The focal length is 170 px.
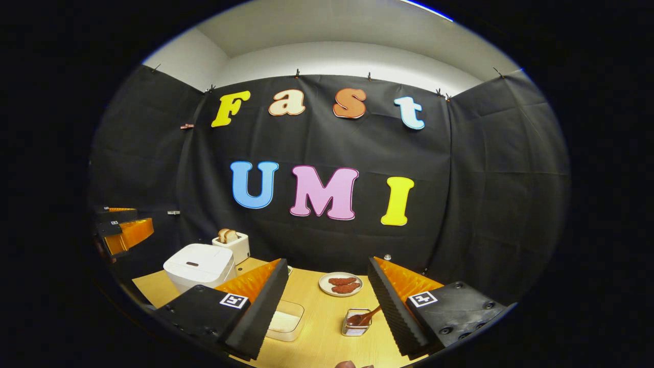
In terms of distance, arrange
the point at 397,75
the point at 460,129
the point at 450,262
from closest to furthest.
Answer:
1. the point at 450,262
2. the point at 460,129
3. the point at 397,75

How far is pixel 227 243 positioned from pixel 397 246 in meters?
0.936

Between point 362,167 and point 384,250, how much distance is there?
0.551 m

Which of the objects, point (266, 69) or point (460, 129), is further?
point (266, 69)

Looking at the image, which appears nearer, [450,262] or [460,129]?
[450,262]

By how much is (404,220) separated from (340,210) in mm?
376

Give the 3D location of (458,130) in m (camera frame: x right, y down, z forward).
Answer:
(0.885, -0.441, 0.796)

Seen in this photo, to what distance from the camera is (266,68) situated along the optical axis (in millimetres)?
958

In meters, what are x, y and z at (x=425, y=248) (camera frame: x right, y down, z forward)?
(0.617, 0.435, 0.841)

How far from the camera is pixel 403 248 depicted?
0.845 metres

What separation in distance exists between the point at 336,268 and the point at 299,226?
36.2 cm

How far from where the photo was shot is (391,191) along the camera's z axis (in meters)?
0.860

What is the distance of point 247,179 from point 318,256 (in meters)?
0.673

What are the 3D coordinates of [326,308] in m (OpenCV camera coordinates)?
(-0.006, 0.514, 0.458)

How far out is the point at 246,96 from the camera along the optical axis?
0.910 meters

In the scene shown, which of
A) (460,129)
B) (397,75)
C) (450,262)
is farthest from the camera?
(397,75)

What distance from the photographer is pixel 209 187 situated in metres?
0.864

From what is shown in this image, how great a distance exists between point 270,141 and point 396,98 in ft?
2.919

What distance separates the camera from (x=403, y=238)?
84.7cm

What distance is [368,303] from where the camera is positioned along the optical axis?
48.1 centimetres

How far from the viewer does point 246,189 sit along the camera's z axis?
2.963 ft

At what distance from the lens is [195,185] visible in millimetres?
849
